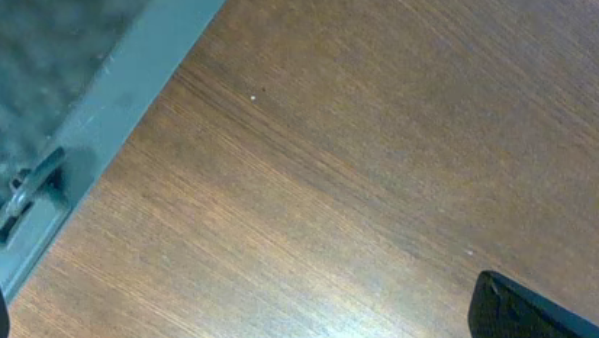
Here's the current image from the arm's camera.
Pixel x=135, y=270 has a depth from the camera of 40.7 cm.
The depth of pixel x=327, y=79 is 41.1 cm.
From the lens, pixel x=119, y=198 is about 39.4 cm away.
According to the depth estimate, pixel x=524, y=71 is 44.3 cm from the camera.
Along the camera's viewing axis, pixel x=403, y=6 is 41.3 cm out.
